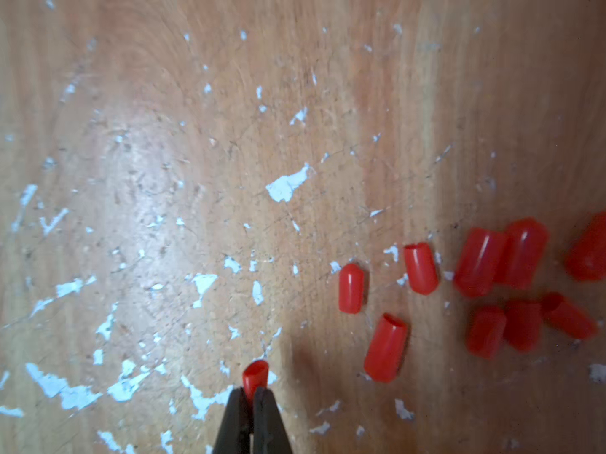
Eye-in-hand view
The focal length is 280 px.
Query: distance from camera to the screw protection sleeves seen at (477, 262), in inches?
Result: approx. 4.1 in
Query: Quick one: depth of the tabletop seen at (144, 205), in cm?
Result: approx. 12.4 cm
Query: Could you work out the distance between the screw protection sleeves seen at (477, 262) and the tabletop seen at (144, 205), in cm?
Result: approx. 13.4 cm
